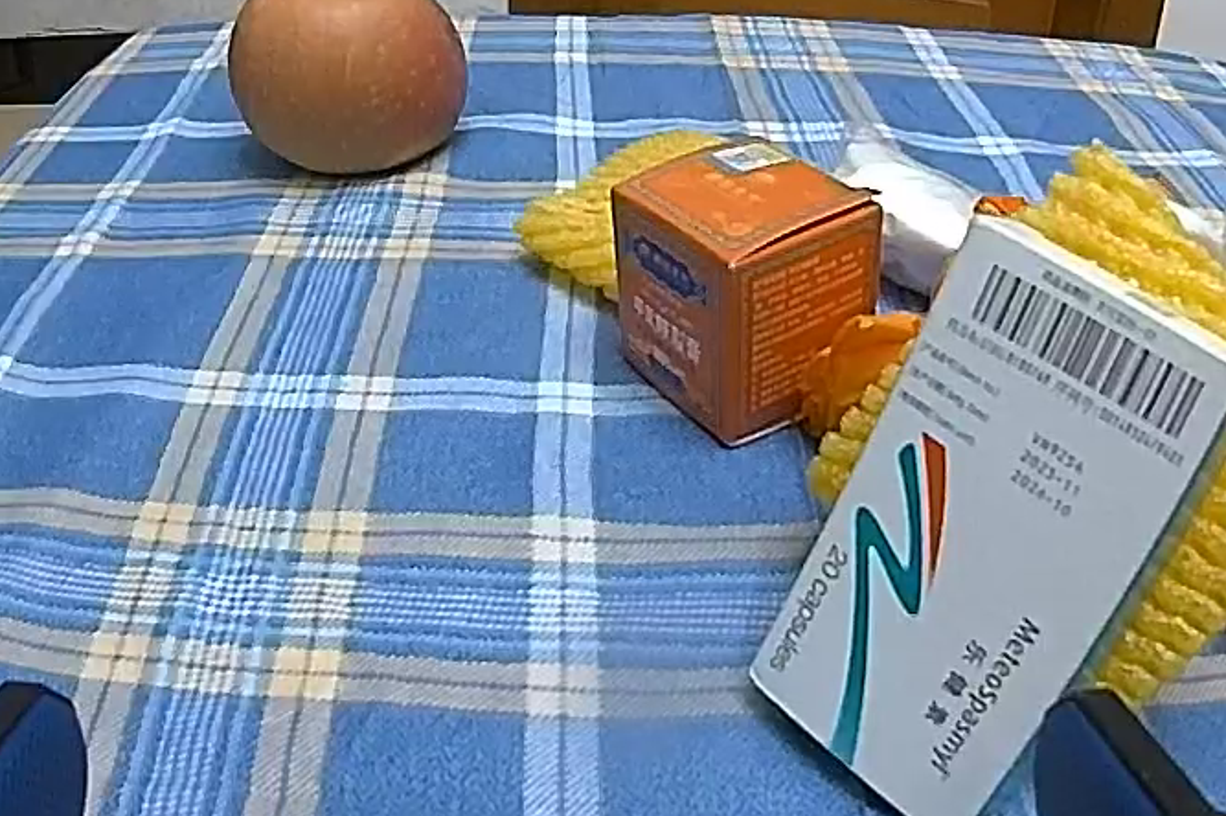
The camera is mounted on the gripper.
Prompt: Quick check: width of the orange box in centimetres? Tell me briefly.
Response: The orange box: about 5.6 cm.

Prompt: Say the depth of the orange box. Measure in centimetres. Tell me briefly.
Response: Looks like 22.4 cm.

